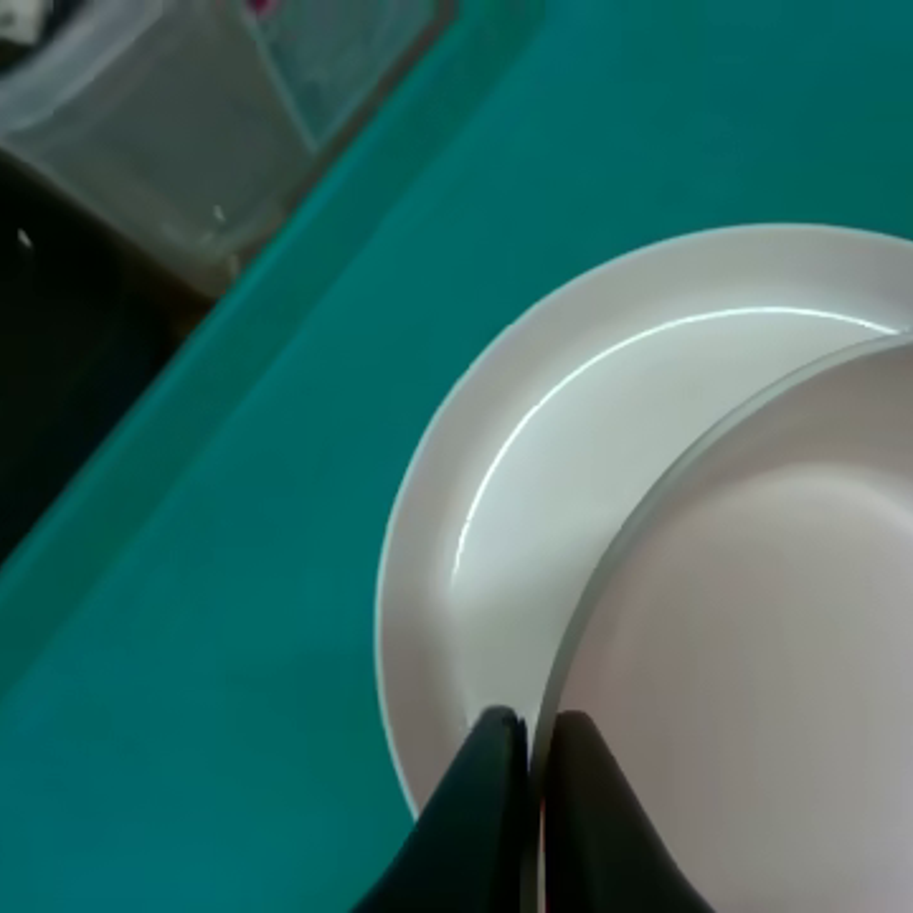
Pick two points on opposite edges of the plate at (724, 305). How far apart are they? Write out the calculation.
Real span ≈ 15.6 cm
Edges: (377, 629), (909, 244)
Apparent span = √((909 - 377)² + (629 - 244)²) = 657 px
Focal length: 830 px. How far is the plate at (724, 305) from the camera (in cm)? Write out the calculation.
Depth = focal length × real span / apparent span = 830 × 15.6 / 657 = 19.7 cm
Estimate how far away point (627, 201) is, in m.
0.237
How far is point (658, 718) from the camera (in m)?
0.122
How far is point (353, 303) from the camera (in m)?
0.235
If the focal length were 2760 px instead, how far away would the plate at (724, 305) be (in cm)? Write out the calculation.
Depth = focal length × real span / apparent span = 2760 × 15.6 / 657 = 65.5 cm
